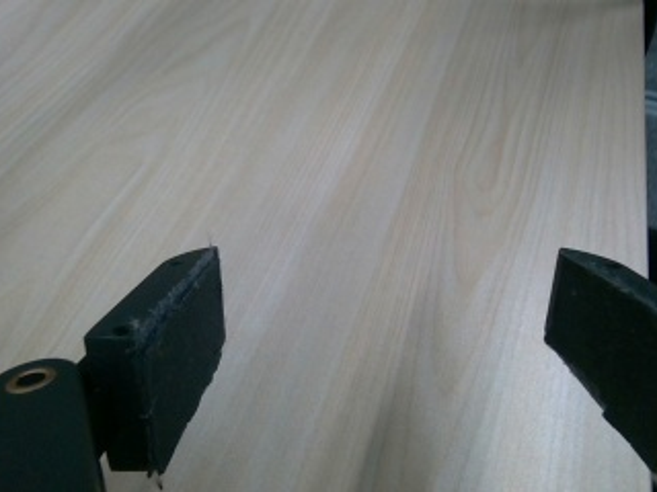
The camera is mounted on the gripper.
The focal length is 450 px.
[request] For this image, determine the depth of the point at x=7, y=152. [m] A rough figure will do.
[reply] 0.23
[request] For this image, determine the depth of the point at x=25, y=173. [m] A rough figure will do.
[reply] 0.22
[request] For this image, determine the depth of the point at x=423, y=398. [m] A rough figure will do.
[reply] 0.15
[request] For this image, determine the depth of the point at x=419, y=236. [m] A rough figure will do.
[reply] 0.19
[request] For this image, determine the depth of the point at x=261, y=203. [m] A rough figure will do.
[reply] 0.20
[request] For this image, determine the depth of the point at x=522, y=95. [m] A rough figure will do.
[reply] 0.23
